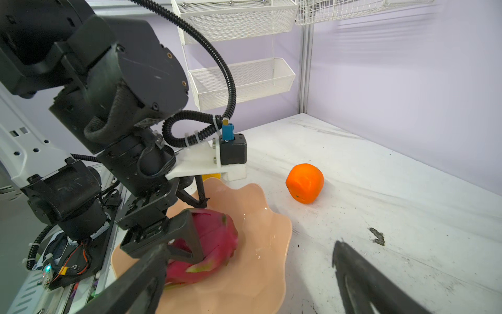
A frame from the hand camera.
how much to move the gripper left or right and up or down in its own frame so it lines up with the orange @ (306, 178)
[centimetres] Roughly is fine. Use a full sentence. To center the orange @ (306, 178) on the tool axis, the gripper moves 12 centimetres right and 11 centimetres down.
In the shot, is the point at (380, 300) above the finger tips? No.
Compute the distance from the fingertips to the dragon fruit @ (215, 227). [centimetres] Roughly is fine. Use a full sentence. The gap from the gripper tips to the dragon fruit @ (215, 227) is around 16 centimetres.
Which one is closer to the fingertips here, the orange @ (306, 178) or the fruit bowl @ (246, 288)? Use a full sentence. Comparing the orange @ (306, 178) with the fruit bowl @ (246, 288), the fingertips are nearer to the fruit bowl.
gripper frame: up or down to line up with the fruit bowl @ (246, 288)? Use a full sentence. To aim directly at the fruit bowl @ (246, 288), the end effector must shift, in its own frame, down.
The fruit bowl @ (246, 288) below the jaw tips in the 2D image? Yes.
